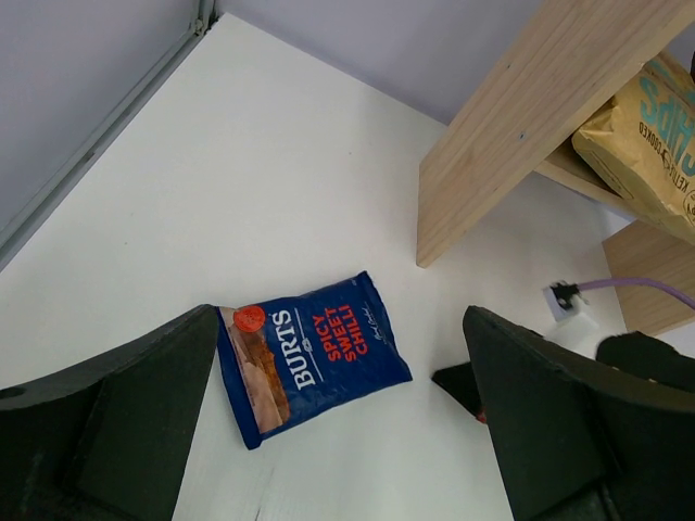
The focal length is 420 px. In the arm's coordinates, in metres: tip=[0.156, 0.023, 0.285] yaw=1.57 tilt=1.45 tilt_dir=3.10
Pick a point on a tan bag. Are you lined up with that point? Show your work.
Tan bag: pixel (637, 143)
Spot straight below the gripper: (227, 448)
Error right in the image ≈ 0.275 m
Error up in the image ≈ 0.224 m
Image right, in the arm's axes = (cos(yaw), sin(yaw)) = (cos(1.57), sin(1.57)) = (0.001, 1.000)
Image up, in the arm's axes = (-sin(yaw), cos(yaw)) = (-1.000, 0.001)
Move = error right × image right + error up × image up = 0.275 × (0.001, 1.000) + 0.224 × (-1.000, 0.001) = (-0.224, 0.275) m
Target = tip + move = (0.156, 0.023) + (-0.224, 0.275) = (-0.068, 0.298) m
Length of the move = √((-0.224)² + 0.275²) = 0.355 m
Lined up (within 0.02 m)? 0.355 ≥ 0.02, so no
